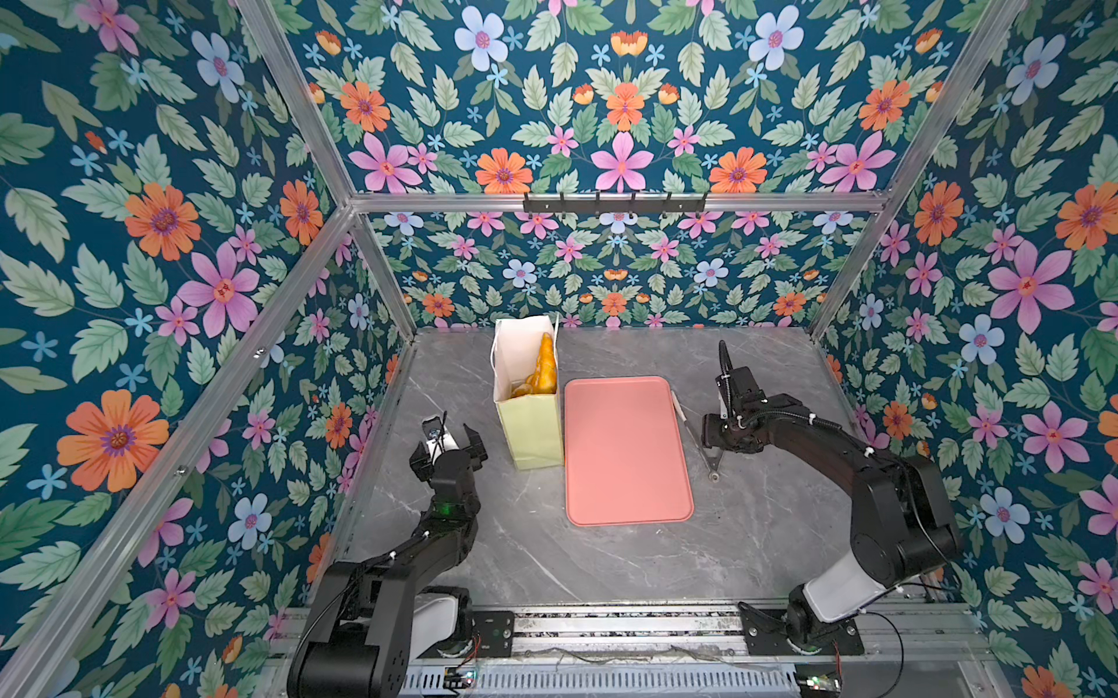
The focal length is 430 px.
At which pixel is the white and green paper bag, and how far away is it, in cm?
(532, 424), 83.4 cm
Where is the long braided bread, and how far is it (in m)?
(543, 380), 0.892 m
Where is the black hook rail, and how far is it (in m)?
(561, 206), 0.937 m
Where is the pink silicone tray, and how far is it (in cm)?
(626, 459), 97.2 cm
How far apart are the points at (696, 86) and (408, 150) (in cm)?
58.0
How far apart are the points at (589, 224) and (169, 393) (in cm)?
81.0
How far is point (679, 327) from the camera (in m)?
1.247
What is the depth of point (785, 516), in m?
0.897
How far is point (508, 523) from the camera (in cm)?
89.7
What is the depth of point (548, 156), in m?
0.885
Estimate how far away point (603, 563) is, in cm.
83.9
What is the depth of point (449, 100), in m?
0.798
